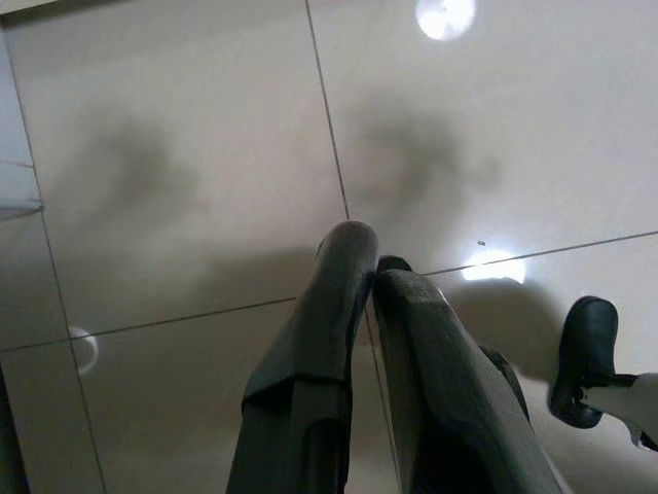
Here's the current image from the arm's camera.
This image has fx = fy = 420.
Input: Based on this photo, what's the distance between point (553,91) and point (533,37)?
A) 8.3cm
B) 4.3cm
C) 2.2cm
D) 1.1cm
Output: A) 8.3cm
Input: Can you measure point (120,326) to point (92,424)?
A) 19.3cm
B) 28.3cm
C) 13.1cm
Output: A) 19.3cm
Input: Report the depth value at point (92,424).
A) 111.8cm
B) 171.7cm
C) 72.8cm
Output: C) 72.8cm
Input: which is nearer, point (120,326) or point (553,91)
A) point (553,91)
B) point (120,326)
Output: A) point (553,91)
Input: How far into the scene is point (533,37), counting from the camera?
A) 12.9cm
B) 127.8cm
C) 59.5cm
D) 27.7cm
Output: C) 59.5cm
Input: Would you say point (171,127) sits under 50cm away from the camera?
A) No
B) Yes
Output: A) No
Input: If I'm looking through this camera, how far away is point (215,244)?
A) 66.3cm
B) 240.3cm
C) 457.4cm
D) 126.2cm
Output: A) 66.3cm
